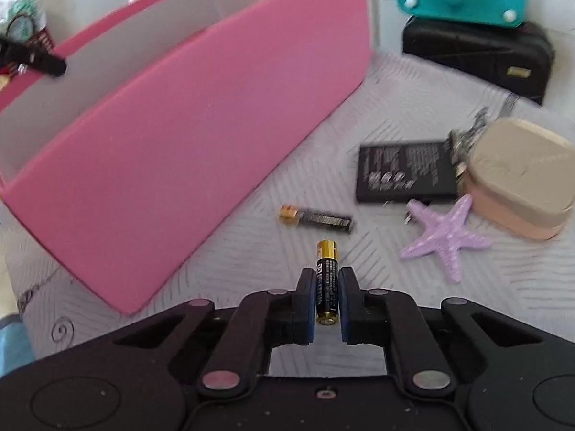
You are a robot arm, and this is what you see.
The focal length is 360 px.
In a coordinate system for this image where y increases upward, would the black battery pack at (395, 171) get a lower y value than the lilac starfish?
no
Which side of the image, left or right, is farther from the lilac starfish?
left
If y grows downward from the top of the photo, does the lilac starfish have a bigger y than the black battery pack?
yes
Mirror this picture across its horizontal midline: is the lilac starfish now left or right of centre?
right
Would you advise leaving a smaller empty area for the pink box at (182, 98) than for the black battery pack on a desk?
no
